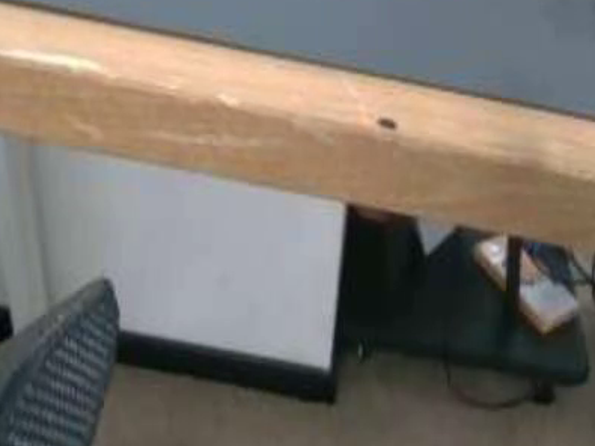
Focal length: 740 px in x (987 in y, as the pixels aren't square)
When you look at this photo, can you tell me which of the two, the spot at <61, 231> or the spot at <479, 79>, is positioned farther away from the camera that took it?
The spot at <61, 231>
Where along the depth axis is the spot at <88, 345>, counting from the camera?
4.3 in
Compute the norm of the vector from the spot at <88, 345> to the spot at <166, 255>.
40.8 in
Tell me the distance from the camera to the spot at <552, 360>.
47.7 in
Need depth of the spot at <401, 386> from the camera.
49.1 in
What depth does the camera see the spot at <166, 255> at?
44.6 in
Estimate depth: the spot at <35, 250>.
42.9 in
